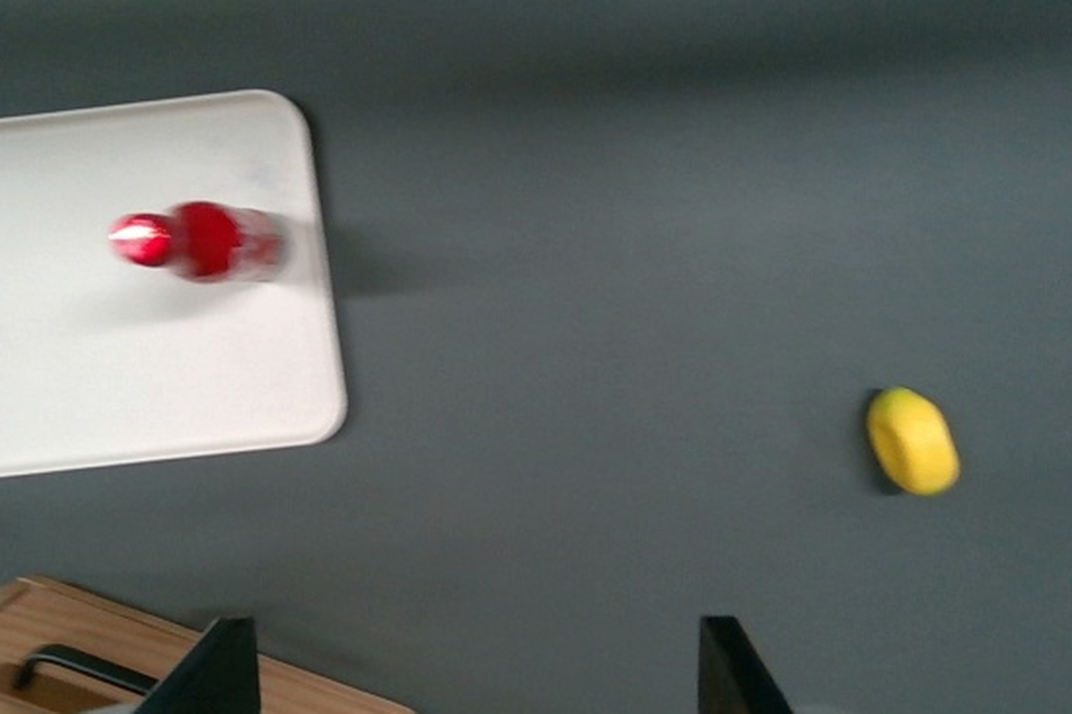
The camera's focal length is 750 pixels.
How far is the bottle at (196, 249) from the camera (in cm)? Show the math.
Physical span ~ 4.6 cm
Opposite edges: (196, 203), (196, 281)
Span in pixels = 281 - 203 = 78 px
Distance = focal length * physical span / span in pixels = 750 * 4.6 / 78 = 44.2 cm
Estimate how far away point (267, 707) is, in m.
0.55
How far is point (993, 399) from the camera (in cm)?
59.5
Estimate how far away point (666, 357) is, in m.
0.58
